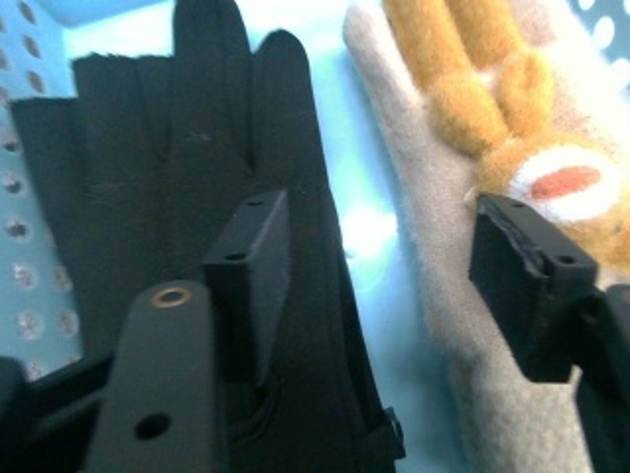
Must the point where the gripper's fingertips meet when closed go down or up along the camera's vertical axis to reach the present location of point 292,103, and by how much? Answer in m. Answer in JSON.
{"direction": "up", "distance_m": 0.046}

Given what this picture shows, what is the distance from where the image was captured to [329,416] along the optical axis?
0.124 meters

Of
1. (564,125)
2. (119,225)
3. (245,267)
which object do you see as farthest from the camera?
(119,225)

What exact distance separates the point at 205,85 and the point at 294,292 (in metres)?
0.073

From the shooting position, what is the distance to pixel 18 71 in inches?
6.39

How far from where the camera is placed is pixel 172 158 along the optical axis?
136 millimetres

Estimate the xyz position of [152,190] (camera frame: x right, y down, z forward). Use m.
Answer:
(-0.049, -0.014, 0.136)

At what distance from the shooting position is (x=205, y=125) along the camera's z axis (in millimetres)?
137

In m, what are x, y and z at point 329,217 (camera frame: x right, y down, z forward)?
(0.005, -0.006, 0.142)

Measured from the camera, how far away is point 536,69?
11.5cm

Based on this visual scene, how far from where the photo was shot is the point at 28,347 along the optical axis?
0.131 meters

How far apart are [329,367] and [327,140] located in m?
0.087

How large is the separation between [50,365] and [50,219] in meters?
0.046

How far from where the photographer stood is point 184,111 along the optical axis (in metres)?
0.139

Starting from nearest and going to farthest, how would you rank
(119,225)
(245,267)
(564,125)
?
(245,267)
(564,125)
(119,225)

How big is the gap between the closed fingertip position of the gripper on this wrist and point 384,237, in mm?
50

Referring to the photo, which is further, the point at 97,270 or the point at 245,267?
the point at 97,270

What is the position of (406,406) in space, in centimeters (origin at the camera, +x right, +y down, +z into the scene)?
(3.2, 6.0, 14.8)

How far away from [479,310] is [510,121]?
5.3 cm

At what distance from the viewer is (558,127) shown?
0.111 meters

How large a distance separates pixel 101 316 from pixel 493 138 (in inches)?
5.01

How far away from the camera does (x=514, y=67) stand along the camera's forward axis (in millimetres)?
118

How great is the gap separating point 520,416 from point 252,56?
5.60 inches

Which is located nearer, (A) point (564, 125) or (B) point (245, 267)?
(B) point (245, 267)

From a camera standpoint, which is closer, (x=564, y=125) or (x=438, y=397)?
(x=564, y=125)

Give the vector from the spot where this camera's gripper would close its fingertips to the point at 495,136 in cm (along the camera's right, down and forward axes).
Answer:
(3.0, -3.0, 0.4)

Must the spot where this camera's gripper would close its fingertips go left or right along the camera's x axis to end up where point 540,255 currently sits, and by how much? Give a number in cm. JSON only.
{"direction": "right", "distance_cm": 1.9}
